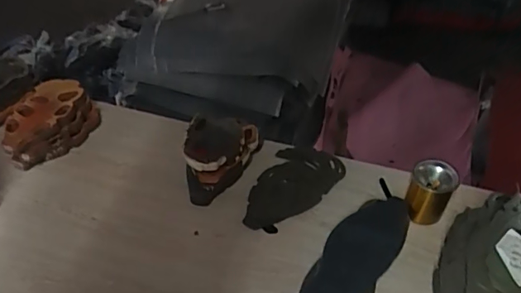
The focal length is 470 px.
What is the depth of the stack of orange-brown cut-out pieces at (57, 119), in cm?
95.6
